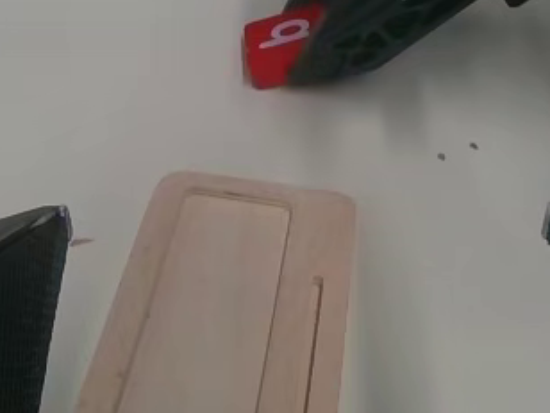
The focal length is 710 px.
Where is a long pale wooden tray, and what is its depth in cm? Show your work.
Location: (206, 412)
Opposite edges: (87, 379), (335, 403)
Apparent size = sqrt((335 - 87)**2 + (403 - 379)**2) = 249 px
Real size ~ 5.9 cm
Depth = focal length * real size / apparent size = 710 * 5.9 / 249 = 16.8 cm
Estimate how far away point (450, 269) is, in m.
0.199
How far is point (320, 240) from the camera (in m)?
0.199
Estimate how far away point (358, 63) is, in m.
0.239
